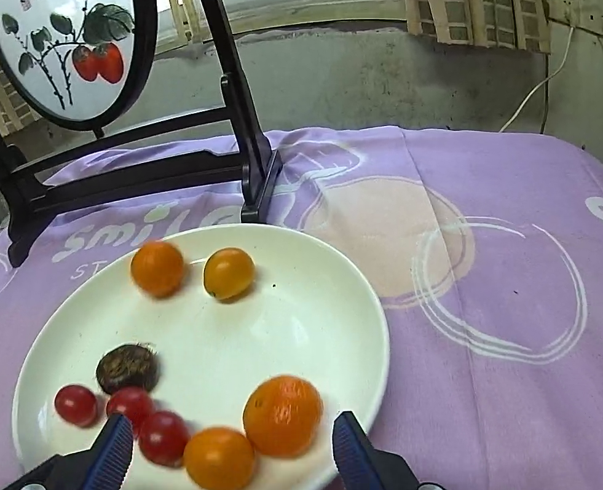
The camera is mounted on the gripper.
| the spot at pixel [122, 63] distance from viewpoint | 30 centimeters. |
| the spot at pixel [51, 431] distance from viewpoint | 19 centimeters. |
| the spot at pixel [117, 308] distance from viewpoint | 29 centimeters. |
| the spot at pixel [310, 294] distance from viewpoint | 27 centimeters. |
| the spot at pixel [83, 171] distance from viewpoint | 55 centimeters. |
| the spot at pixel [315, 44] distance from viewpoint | 87 centimeters. |
